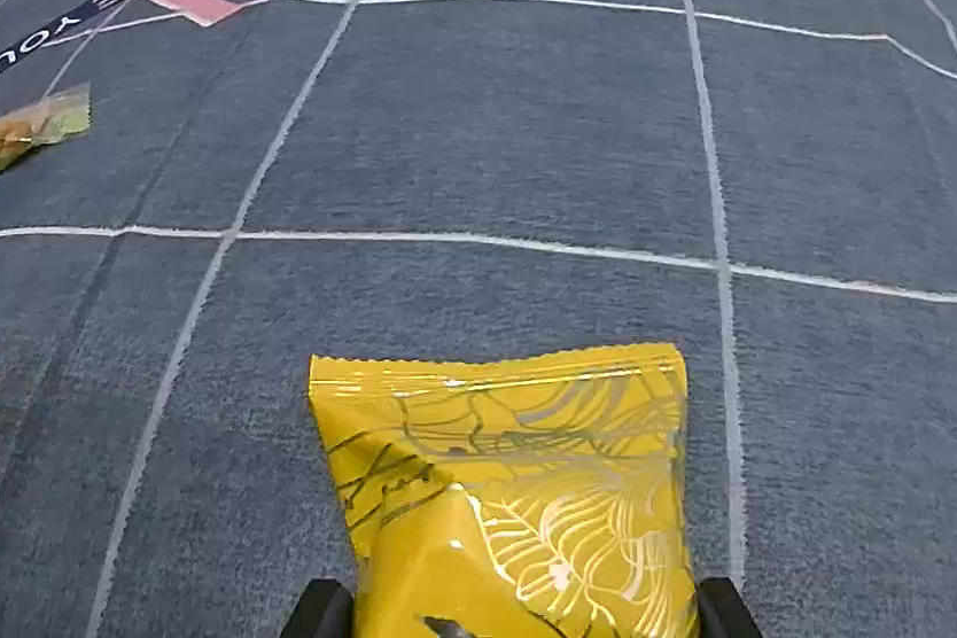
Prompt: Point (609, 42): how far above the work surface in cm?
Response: approx. 0.0cm

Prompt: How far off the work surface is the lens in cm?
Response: approx. 12.6cm

